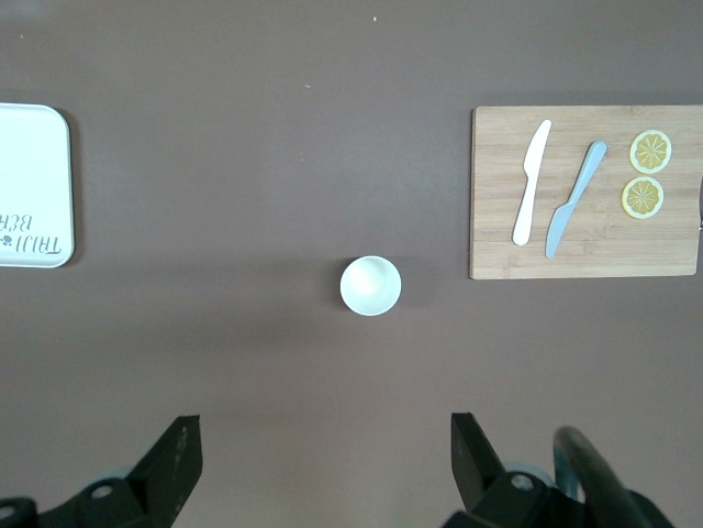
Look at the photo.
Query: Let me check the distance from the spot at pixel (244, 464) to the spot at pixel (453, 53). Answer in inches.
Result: 26.5 inches.
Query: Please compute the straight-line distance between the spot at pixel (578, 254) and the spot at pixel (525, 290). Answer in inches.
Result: 3.5 inches.
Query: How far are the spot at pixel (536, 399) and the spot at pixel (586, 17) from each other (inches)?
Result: 21.8 inches.
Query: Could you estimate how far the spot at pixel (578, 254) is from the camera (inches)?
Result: 24.0 inches.
